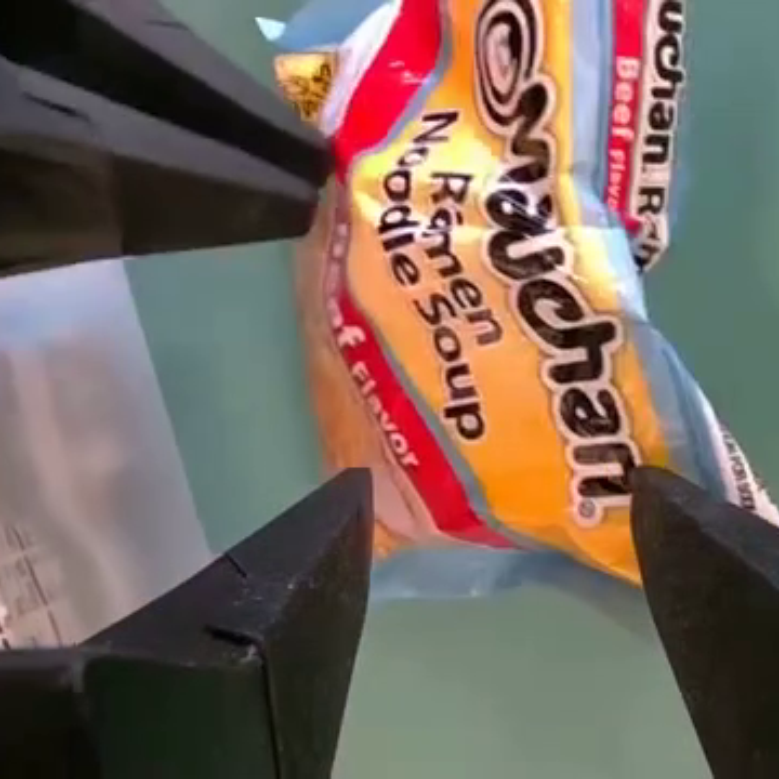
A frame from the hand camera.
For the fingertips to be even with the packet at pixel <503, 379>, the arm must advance 2 cm.
